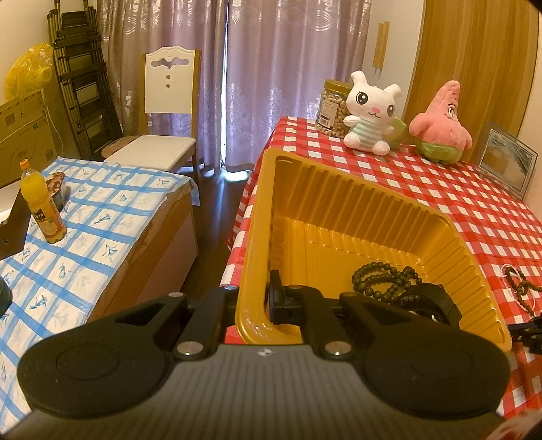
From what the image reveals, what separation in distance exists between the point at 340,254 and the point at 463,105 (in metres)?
0.711

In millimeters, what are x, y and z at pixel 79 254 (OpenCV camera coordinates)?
(-519, 112, 564)

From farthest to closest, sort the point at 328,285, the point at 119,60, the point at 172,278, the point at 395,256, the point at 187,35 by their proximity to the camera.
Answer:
1. the point at 119,60
2. the point at 187,35
3. the point at 172,278
4. the point at 395,256
5. the point at 328,285

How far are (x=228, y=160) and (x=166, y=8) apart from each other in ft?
3.916

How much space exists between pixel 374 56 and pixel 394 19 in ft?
0.718

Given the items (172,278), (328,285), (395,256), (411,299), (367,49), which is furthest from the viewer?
(367,49)

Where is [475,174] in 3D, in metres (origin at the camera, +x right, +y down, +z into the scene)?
(0.660, -0.125, 0.578)

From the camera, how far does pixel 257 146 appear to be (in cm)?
165.2

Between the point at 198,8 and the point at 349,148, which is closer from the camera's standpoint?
the point at 349,148

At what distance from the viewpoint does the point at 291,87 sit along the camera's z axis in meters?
1.400

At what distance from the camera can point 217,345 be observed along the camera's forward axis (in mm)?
62

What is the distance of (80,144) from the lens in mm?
1380

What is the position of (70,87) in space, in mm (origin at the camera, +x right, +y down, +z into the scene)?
(-1317, -860, 1175)

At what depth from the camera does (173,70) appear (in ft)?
3.790

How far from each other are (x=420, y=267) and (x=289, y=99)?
1396mm

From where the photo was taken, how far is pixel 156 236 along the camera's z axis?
754 mm

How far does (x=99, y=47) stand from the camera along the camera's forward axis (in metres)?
1.306

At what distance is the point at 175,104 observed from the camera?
125.4 centimetres

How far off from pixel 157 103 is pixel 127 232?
94.9 cm

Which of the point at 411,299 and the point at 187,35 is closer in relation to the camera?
the point at 411,299

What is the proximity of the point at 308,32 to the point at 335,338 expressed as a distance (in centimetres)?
157.7

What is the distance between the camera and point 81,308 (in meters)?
0.445

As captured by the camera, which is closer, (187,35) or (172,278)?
(172,278)
